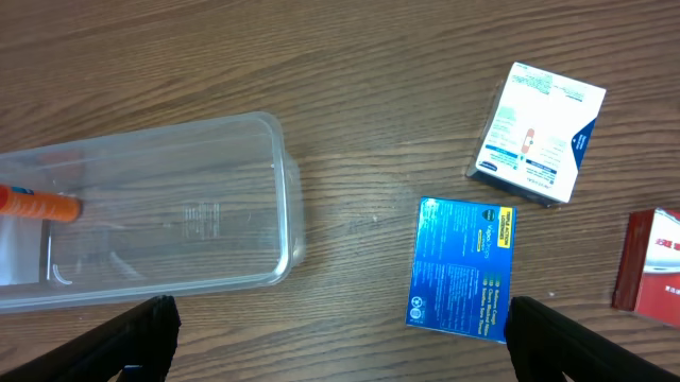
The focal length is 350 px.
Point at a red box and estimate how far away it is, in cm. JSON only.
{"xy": [648, 282], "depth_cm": 26.9}
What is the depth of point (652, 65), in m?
0.325
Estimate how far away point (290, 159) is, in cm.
36.2
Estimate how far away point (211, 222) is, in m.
0.364
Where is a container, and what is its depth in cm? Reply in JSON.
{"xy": [187, 228], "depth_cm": 36.7}
